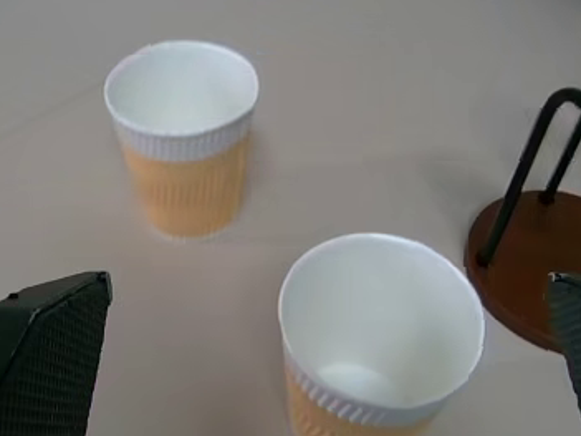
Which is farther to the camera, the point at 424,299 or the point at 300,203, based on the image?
the point at 300,203

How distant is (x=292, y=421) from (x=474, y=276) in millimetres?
133

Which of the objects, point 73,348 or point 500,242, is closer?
point 73,348

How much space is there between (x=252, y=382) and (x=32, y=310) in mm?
236

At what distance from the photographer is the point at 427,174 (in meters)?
0.402

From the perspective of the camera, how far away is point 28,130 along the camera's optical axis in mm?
413

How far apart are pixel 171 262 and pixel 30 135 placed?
0.141 m

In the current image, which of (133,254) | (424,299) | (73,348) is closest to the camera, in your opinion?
(73,348)

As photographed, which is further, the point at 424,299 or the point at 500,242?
the point at 500,242

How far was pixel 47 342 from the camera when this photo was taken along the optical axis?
0.247 ft

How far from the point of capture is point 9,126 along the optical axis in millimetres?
415

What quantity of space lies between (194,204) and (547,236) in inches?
7.58

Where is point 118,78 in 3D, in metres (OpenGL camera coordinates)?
(-0.084, 0.067, -0.315)

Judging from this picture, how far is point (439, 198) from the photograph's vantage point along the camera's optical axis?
0.390 metres

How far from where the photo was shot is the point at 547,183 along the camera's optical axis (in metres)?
0.400

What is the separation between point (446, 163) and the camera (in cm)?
40.9

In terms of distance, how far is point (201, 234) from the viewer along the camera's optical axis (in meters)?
0.360

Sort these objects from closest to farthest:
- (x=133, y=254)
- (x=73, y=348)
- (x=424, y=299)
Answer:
(x=73, y=348) < (x=424, y=299) < (x=133, y=254)

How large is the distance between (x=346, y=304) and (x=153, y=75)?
0.160 meters

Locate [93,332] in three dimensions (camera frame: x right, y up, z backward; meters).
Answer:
(-0.029, -0.017, -0.095)

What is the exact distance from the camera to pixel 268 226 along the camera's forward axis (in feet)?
1.215

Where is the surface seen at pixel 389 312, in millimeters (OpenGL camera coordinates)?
(40, -39, -266)
